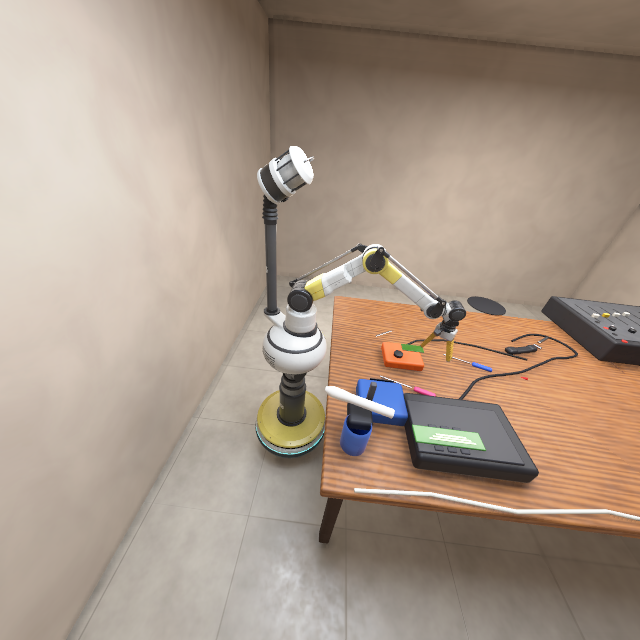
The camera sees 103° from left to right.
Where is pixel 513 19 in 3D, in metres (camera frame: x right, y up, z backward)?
(1.543, 2.396, -2.028)

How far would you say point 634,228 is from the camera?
3093mm

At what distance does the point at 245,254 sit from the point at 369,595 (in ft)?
8.684

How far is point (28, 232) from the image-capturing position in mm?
744

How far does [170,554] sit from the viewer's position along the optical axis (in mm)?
1274

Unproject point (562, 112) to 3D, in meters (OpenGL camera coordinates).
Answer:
(2.544, 2.177, -2.669)

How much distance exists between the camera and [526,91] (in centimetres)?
260.2

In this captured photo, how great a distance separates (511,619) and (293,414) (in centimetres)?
139.8

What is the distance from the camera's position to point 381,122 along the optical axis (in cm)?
283.6

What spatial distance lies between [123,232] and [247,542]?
1.627 m

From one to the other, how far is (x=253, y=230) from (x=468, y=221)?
9.012 ft

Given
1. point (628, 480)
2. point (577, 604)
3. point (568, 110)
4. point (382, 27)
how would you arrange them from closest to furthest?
point (628, 480) → point (577, 604) → point (382, 27) → point (568, 110)

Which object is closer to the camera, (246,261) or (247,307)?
(246,261)

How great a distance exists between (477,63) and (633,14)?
3.428 ft

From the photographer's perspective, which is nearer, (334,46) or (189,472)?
(189,472)

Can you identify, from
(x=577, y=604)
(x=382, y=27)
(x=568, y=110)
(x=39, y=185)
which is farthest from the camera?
(x=568, y=110)

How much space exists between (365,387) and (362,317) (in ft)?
2.414

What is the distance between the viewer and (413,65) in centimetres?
256.3

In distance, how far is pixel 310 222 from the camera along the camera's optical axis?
350.3cm

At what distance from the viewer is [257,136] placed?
2.563 m

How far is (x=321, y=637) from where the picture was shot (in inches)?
43.42

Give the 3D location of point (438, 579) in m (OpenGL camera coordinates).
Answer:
(0.600, -1.314, -1.288)

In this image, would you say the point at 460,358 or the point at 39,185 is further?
the point at 460,358
